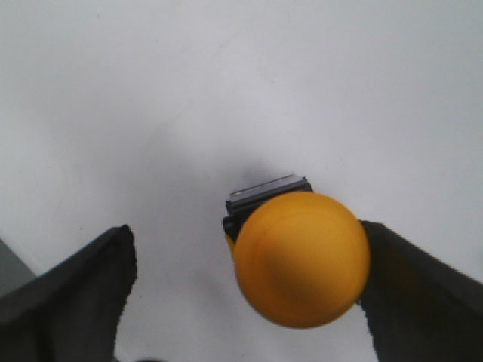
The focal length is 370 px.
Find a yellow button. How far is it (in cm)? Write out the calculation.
Location: (300, 253)
Edge pixels: (234, 260), (369, 260)
Size in the image = 369 - 234 = 135 px
Real size: about 3.8 cm
Distance from the camera = focal length * real size / size in the image = 370 * 3.8 / 135 = 10.4 cm
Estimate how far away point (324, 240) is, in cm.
10.2
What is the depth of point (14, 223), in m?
0.17
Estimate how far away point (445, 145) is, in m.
0.18
